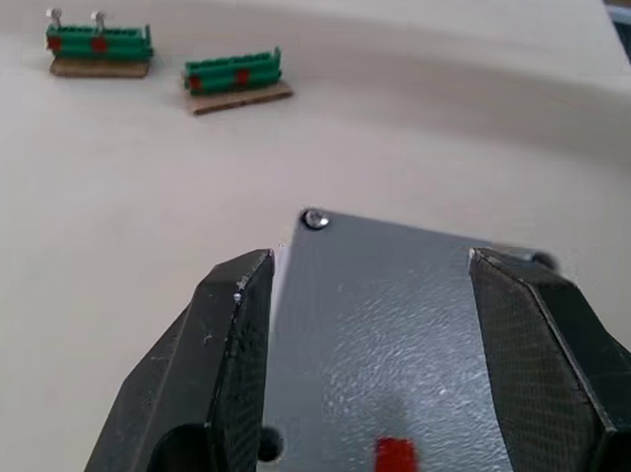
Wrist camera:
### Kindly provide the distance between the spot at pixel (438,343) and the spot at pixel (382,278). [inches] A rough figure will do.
1 in

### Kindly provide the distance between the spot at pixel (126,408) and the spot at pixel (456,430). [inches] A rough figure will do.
3 in

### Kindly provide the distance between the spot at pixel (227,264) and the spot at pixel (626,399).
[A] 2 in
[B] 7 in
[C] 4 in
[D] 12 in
A

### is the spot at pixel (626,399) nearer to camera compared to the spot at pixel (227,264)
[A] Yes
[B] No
A

